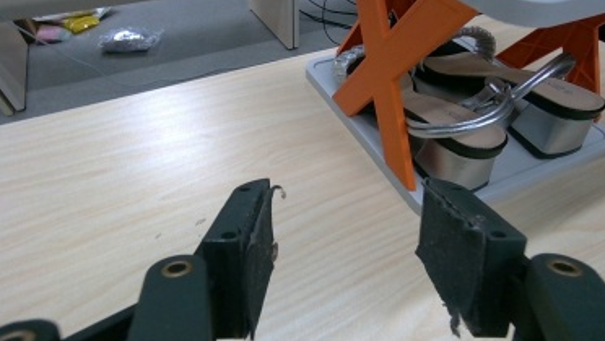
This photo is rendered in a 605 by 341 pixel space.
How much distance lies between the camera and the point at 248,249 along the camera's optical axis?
76mm

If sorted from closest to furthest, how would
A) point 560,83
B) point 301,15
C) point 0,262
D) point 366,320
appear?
point 366,320, point 0,262, point 560,83, point 301,15

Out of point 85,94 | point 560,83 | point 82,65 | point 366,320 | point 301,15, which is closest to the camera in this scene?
point 366,320

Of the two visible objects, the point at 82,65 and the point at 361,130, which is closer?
the point at 361,130

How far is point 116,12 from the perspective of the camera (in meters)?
2.058

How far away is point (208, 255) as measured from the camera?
0.238 ft

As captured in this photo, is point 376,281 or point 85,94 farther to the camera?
point 85,94

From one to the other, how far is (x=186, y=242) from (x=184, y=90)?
0.688 ft

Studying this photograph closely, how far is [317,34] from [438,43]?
5.763 ft

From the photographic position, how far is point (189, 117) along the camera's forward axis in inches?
14.89

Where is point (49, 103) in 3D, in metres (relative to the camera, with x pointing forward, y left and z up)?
(1.464, 1.014, 0.270)

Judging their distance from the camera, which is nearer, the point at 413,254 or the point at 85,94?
the point at 413,254

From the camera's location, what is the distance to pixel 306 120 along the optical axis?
0.373 m

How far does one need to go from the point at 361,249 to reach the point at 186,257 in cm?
21.0

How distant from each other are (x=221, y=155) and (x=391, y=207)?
163mm

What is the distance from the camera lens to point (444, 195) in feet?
0.304

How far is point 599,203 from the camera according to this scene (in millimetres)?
294

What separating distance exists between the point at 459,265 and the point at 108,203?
29.5 centimetres

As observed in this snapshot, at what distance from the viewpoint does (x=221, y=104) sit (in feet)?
1.290

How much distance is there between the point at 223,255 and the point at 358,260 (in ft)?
0.663

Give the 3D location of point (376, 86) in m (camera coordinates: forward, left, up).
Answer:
(0.292, -0.062, 0.069)

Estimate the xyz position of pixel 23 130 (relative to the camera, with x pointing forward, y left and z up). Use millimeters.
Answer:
(364, 278, 40)

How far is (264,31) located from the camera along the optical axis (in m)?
1.904
